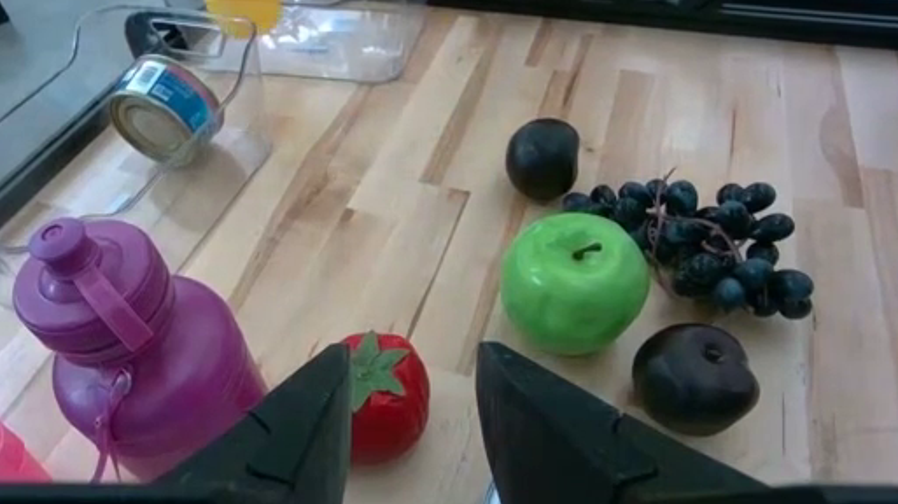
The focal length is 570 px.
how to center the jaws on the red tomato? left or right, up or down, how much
left: 0.2cm; down: 9.9cm
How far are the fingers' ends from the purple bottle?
11.5cm
